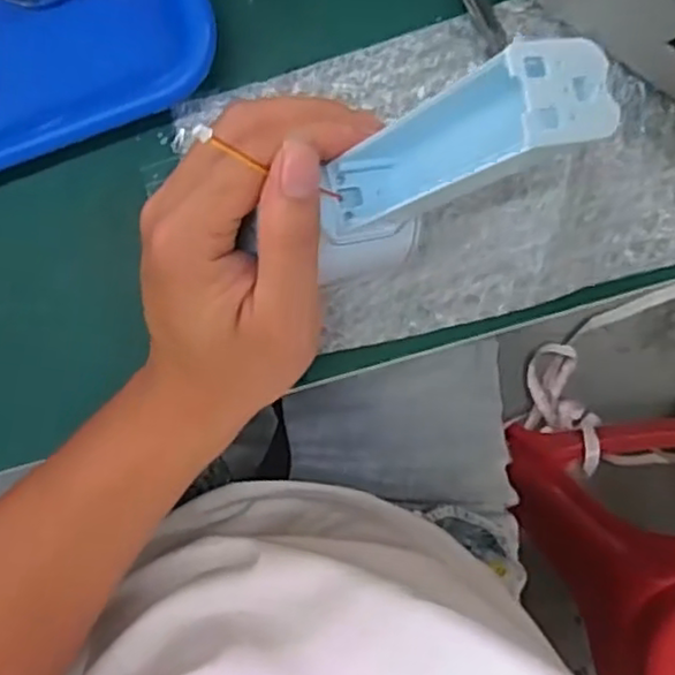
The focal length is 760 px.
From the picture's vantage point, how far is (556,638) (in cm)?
86.8

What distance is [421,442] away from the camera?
1.620 ft

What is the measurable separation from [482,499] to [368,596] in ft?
0.681

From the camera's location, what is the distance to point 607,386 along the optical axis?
110.3cm

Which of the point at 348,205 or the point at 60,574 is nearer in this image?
the point at 348,205

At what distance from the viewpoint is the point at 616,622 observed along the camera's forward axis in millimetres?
711

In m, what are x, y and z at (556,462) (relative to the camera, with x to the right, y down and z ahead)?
(0.264, 0.154, 0.979)

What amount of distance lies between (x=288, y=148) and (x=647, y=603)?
24.04 inches

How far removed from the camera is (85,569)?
1.069ft

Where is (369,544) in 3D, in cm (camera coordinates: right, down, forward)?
(1.5, 10.8, 40.4)

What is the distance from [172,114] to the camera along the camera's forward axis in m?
0.328

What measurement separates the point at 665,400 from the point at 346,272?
92.9cm

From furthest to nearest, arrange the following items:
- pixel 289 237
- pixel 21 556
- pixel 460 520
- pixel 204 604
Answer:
pixel 460 520 > pixel 204 604 > pixel 21 556 > pixel 289 237

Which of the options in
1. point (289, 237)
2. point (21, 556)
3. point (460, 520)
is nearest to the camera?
point (289, 237)

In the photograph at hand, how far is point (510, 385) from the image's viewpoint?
1079 millimetres

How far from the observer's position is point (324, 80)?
0.321 metres

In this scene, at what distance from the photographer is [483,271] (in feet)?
1.100

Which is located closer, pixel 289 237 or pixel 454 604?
pixel 289 237

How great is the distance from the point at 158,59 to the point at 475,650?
0.265m

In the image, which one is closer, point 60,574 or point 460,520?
point 60,574

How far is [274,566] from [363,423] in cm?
15.6

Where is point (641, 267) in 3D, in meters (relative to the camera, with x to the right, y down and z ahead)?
(0.127, -0.030, 0.341)

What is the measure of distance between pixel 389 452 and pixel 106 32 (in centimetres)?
30.0
